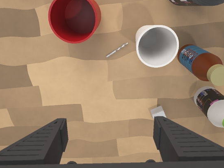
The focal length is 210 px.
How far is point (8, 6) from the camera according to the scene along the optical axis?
1.348 ft

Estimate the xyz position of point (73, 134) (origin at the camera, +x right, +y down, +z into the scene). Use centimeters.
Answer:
(-9.3, 12.5, 51.3)

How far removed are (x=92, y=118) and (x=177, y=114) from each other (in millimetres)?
199

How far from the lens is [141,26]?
1.388ft

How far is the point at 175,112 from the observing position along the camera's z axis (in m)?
0.49

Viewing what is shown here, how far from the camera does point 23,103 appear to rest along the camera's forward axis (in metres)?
0.48

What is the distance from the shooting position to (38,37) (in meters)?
0.43

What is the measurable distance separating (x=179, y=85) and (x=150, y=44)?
115 mm

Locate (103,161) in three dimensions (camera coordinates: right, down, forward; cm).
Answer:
(-2.3, 20.1, 54.0)

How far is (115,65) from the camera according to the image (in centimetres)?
45.1

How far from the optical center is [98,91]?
47.2 cm

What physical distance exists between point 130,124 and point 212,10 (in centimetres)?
29.7

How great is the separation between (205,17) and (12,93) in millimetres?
443

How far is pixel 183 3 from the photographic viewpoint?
1.141 ft

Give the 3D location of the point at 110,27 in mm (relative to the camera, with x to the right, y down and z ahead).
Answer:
(-3, -114, 424)

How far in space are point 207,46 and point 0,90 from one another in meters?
0.46

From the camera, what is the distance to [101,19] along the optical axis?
419 mm

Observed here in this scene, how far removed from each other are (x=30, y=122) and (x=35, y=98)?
6.7 centimetres
